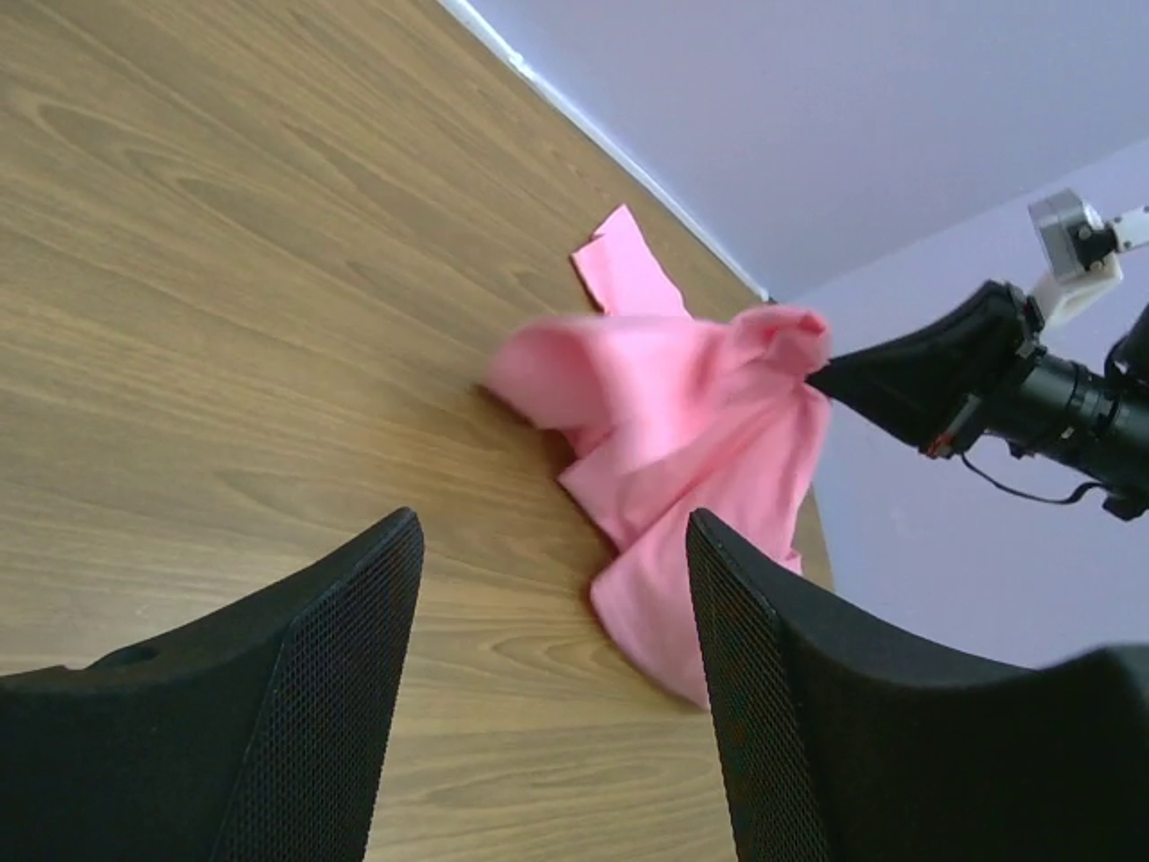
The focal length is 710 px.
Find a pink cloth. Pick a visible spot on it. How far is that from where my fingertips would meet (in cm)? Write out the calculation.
Where the fingertips would meet: at (551, 517), depth ~ 14.9 cm
Pink cloth: at (688, 413), depth ~ 45.8 cm
Forward = object depth - fingertip depth = 45.8 - 14.9 = 30.9 cm
Right of the fingertips ~ 7.7 cm
Down from the fingertips ~ -3.4 cm
Distance = sqrt(forward**2 + right**2 + down**2) = sqrt(30.9**2 + 7.7**2 + (-3.4)**2) = 32.0 cm
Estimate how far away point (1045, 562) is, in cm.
77.4
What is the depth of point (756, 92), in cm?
73.5
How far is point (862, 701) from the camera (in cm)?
6.0
